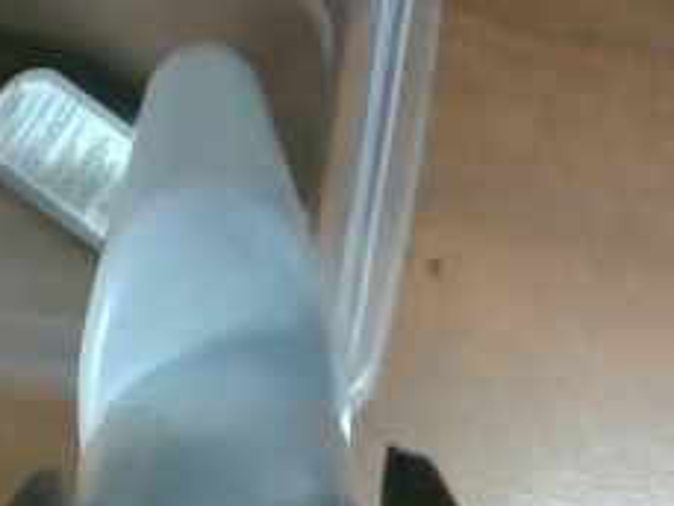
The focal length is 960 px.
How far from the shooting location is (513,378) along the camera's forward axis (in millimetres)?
354

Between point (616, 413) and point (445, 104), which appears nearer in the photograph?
point (445, 104)

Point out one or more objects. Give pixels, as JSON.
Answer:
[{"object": "translucent white bottle", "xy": [195, 239]}]

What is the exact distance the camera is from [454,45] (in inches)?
12.92

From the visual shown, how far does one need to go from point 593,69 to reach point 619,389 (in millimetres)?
111

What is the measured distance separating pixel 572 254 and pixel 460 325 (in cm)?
4.5

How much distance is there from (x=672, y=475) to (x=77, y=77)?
0.811ft

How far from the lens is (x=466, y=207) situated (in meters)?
0.340

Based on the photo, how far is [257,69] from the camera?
1.068 feet

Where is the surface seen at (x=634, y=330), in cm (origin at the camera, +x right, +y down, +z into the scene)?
(9.9, 2.6, 35.2)

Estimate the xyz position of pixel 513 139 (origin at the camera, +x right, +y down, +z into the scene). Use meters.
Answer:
(0.058, -0.039, 0.336)

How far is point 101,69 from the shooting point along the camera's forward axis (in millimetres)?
321

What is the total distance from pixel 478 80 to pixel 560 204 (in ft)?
0.166

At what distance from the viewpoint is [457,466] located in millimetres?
360

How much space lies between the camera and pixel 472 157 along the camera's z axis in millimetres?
336

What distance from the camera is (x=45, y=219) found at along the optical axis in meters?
0.332
